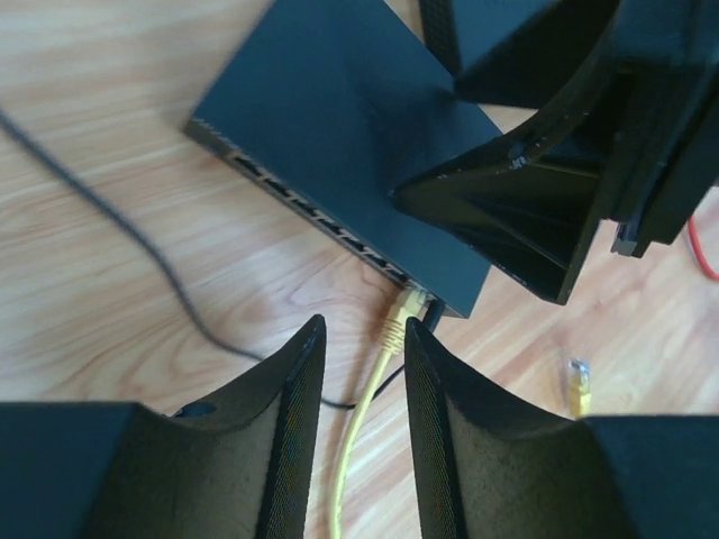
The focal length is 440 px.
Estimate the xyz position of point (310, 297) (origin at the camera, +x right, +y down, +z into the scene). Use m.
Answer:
(-0.027, 0.011, 0.207)

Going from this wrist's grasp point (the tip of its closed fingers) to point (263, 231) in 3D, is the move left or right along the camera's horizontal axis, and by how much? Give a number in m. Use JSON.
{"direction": "left", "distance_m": 0.045}

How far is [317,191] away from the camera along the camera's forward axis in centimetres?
18.1

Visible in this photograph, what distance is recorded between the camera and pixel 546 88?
0.195 meters

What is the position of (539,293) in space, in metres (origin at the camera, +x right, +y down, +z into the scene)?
(0.063, 0.008, 0.159)

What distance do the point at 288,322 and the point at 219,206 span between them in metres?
0.060

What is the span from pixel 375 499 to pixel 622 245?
0.170 m

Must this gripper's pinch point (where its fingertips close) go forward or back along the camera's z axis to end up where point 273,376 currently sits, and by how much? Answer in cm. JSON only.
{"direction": "back", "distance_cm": 5.5}

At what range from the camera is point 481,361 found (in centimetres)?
26.6

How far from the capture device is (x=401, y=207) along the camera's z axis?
0.183 meters

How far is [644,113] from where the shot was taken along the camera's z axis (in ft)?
0.270

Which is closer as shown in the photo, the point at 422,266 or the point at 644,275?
the point at 422,266

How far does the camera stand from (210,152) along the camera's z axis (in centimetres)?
18.2

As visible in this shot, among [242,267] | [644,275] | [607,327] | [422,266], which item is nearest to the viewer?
[242,267]

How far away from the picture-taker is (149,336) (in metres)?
0.170

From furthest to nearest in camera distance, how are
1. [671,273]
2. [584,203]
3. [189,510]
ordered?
[671,273], [584,203], [189,510]

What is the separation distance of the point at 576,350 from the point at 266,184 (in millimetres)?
253

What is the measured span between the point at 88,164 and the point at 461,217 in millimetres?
141

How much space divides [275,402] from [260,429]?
1.6 cm

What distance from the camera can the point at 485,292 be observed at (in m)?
0.268

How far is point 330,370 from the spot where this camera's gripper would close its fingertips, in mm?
70

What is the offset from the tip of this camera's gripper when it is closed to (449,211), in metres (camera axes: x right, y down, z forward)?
(0.033, -0.044, 0.020)

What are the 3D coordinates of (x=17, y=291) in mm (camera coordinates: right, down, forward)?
(-120, 6, 148)

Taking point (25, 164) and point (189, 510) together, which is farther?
point (25, 164)

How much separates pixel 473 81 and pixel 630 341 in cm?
26.5

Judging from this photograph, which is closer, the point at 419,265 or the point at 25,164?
the point at 25,164

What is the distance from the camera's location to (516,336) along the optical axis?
28.2cm
